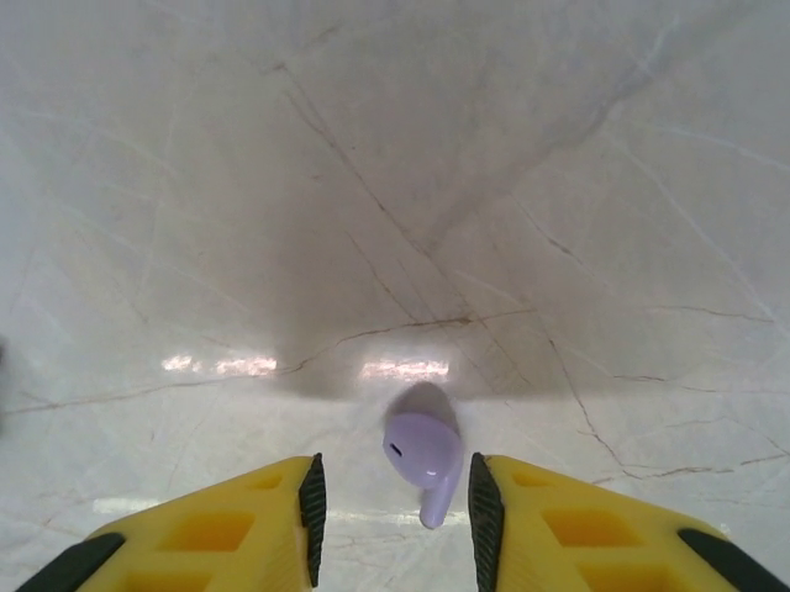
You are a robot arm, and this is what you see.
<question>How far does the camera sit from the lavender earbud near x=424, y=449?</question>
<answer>About 10.4 cm</answer>
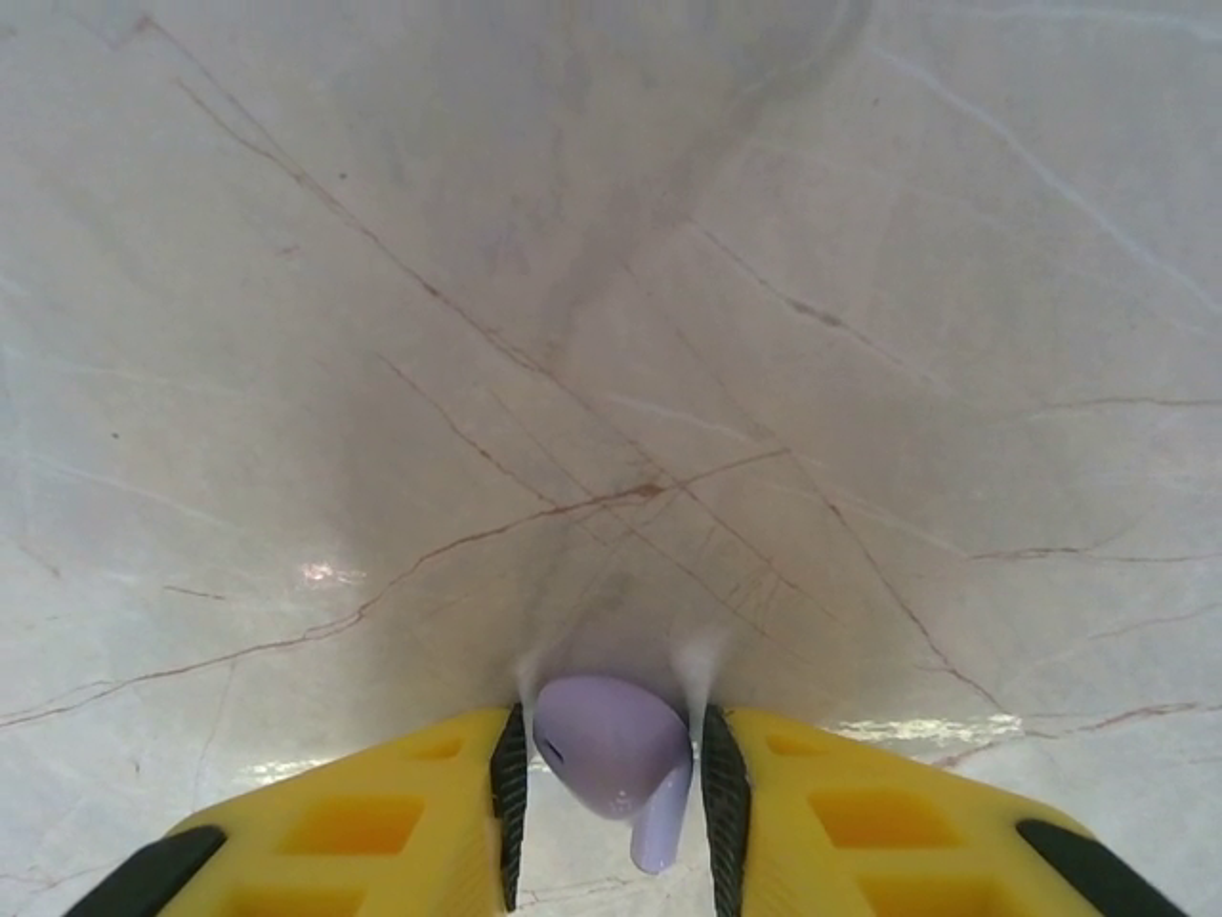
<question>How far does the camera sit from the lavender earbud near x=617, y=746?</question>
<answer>About 8.3 cm</answer>
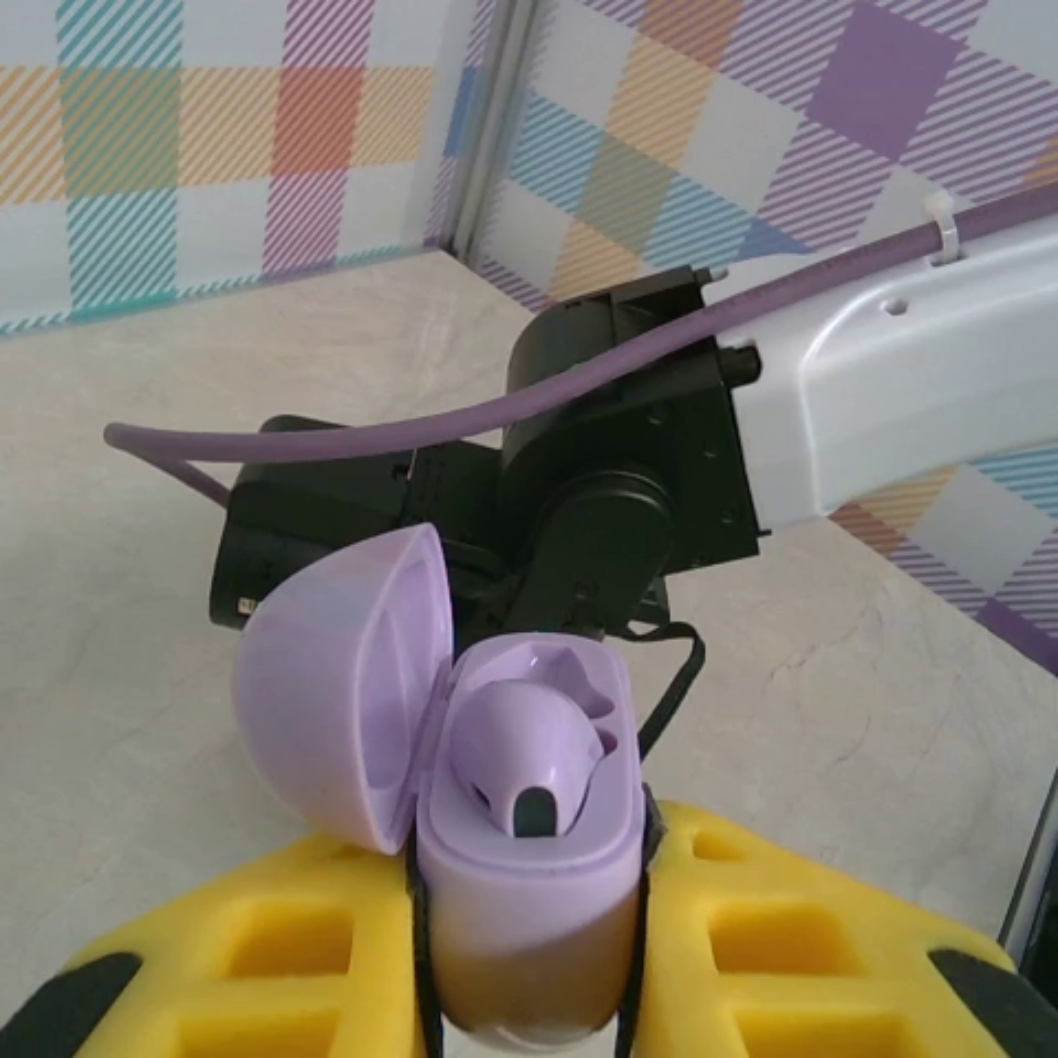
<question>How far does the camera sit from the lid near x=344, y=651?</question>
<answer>About 6.9 cm</answer>
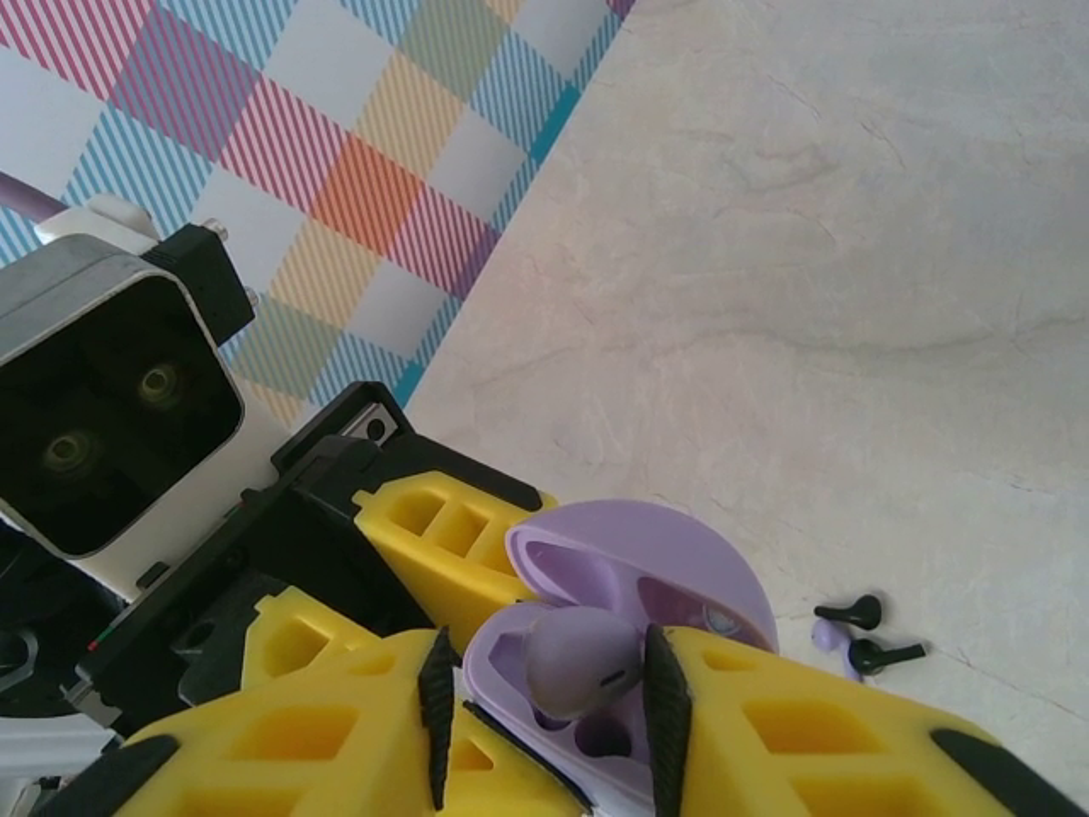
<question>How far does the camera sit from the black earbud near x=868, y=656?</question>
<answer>About 30.6 cm</answer>
